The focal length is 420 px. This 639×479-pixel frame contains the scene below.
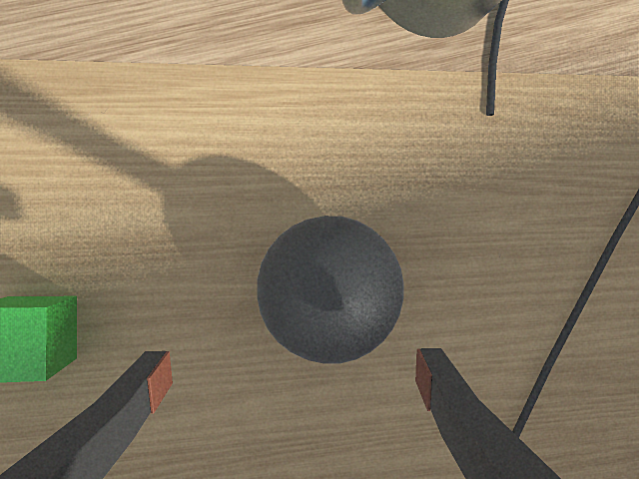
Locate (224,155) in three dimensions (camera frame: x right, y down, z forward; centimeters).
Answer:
(-4.9, -4.4, 21.6)

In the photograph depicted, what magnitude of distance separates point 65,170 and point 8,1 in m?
0.083

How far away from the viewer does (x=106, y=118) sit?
20.7cm

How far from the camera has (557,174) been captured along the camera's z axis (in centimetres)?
24.6

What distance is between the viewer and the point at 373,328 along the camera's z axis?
16.7 cm

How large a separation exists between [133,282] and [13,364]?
0.058 metres

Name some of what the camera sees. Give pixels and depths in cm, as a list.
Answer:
- block [36, 336]: 17.6 cm
- ball [329, 289]: 15.9 cm

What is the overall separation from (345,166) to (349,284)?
0.287ft

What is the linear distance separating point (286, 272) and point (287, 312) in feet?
0.051

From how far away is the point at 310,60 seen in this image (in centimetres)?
22.3

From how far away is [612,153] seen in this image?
0.826 feet

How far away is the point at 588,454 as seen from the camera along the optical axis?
25.4 cm

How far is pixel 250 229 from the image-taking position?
21.9cm

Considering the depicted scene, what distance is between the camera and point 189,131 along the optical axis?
8.40 inches

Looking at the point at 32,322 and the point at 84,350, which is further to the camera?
the point at 84,350

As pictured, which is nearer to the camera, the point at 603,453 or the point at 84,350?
the point at 84,350

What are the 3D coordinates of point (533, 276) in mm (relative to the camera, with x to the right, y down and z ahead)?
(125, 22, 245)

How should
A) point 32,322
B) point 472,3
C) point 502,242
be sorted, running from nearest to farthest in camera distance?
point 32,322, point 472,3, point 502,242
